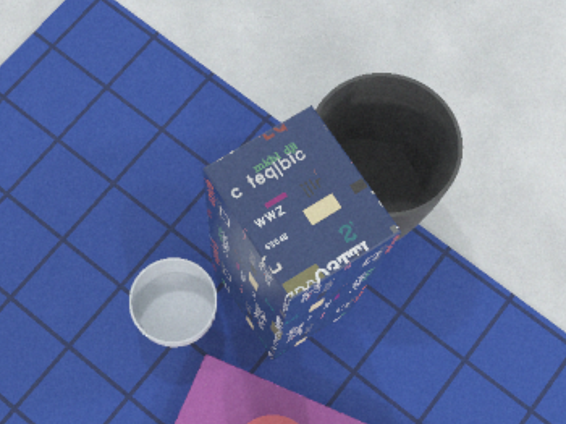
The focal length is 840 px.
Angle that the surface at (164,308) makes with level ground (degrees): 0
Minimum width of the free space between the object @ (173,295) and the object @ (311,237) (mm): 7
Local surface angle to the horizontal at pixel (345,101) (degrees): 88
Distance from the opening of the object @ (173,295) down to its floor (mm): 19
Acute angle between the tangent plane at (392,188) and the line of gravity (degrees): 90
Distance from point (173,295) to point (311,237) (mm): 167
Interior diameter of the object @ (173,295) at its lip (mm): 46
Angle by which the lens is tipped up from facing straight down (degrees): 19
